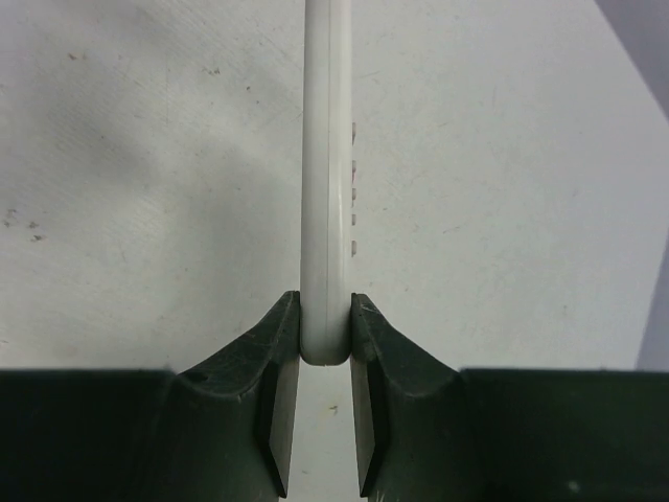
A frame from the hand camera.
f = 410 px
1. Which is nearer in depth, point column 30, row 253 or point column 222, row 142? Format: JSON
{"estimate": "point column 30, row 253"}
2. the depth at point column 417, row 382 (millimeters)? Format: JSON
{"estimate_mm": 71}
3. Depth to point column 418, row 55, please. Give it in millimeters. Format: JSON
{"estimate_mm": 375}
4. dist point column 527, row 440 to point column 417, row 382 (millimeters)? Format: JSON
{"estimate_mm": 41}
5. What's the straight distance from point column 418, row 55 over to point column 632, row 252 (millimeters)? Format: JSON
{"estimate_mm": 425}
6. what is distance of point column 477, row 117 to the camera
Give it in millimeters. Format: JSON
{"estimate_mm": 412}
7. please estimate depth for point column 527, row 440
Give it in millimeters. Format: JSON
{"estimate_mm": 31}
